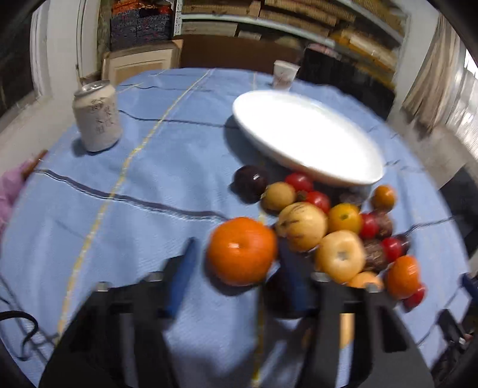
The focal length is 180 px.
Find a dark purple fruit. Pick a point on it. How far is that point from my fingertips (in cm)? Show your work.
Where the fingertips would meet: at (235, 244), depth ≈ 13.1 cm
Dark purple fruit: at (249, 184), depth ≈ 16.8 cm
Ahead = object depth - fingertip depth = 16.8 - 13.1 = 3.7 cm
Right of the fingertips ≈ 1.3 cm
Down from the fingertips ≈ -4.7 cm
Total distance = √(ahead² + right² + down²) = √(3.7² + 1.3² + (-4.7)²) = 6.1 cm
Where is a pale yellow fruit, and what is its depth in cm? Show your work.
Location: (279, 194)
Opposite edges: (264, 193), (295, 200)
Size in the image = √((295 - 264)² + (200 - 193)²) = 32 px
Real size ≈ 3.0 cm
Distance from the camera = focal length × real size / size in the image = 180 × 3.0 / 32 = 16.9 cm
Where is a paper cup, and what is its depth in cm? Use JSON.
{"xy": [284, 70], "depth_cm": 41.1}
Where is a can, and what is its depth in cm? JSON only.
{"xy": [95, 109], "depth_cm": 15.4}
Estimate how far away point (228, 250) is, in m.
0.107
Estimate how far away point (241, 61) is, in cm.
104.5
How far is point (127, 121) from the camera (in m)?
0.245
